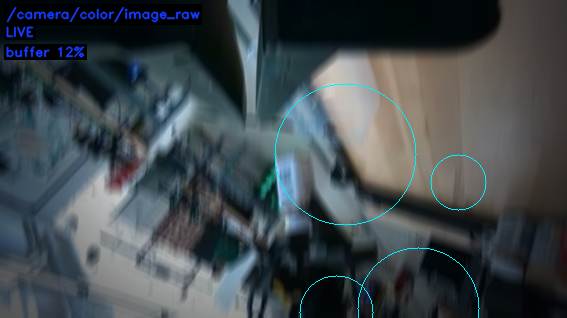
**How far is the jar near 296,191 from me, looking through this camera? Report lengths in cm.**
Roughly 40 cm.

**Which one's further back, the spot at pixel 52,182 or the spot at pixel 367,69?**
The spot at pixel 52,182 is further.

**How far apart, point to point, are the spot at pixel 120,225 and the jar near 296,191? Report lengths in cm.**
485 cm or so.

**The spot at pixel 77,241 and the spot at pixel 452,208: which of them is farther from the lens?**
The spot at pixel 77,241 sits farther back.

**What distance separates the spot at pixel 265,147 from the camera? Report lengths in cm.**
Approximately 333 cm.

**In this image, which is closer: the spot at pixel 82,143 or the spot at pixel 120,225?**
Pretty sure it's the spot at pixel 82,143.

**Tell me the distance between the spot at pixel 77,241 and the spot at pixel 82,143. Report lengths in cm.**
256 cm or so.

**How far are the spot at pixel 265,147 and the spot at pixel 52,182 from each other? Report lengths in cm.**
Roughly 268 cm in a straight line.

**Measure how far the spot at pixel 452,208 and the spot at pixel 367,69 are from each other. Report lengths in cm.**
That's roughly 39 cm.

